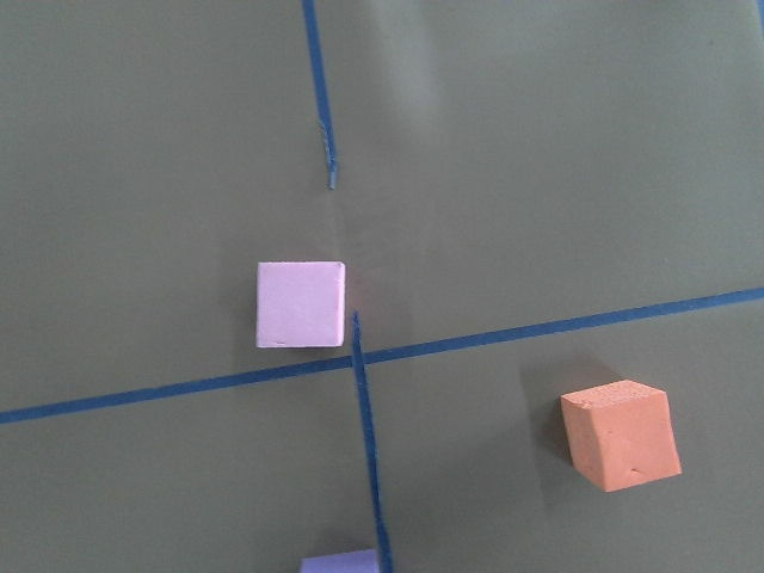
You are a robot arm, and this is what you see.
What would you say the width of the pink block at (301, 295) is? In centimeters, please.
I'd estimate 5.8 centimeters.

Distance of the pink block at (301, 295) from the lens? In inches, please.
Its depth is about 14.5 inches.

